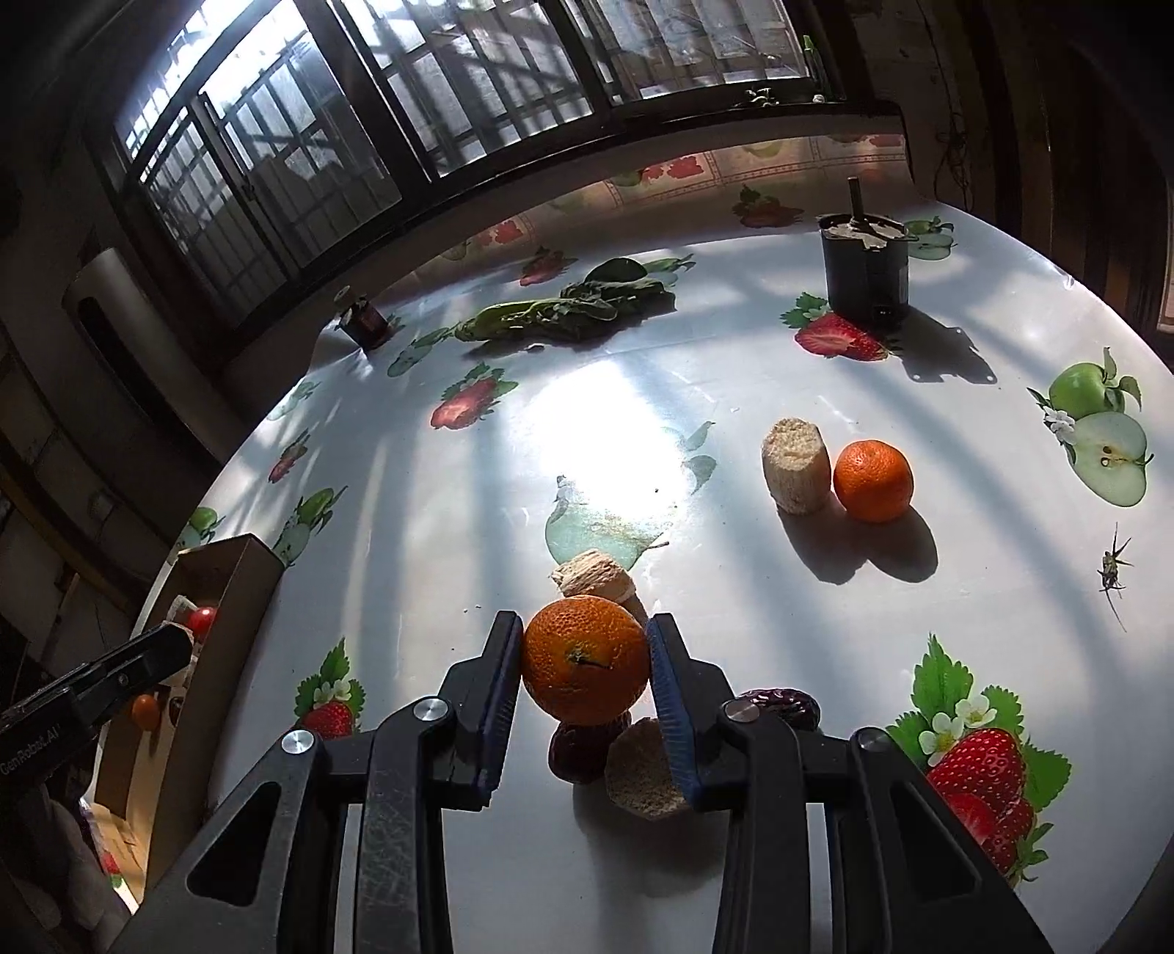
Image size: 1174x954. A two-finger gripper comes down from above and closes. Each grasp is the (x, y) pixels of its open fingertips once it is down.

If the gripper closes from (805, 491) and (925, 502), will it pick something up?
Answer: No

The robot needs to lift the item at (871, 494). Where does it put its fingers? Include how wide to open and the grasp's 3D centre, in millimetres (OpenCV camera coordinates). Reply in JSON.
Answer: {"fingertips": [[817, 545], [840, 443]], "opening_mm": 53, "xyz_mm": [98, -7, 157]}

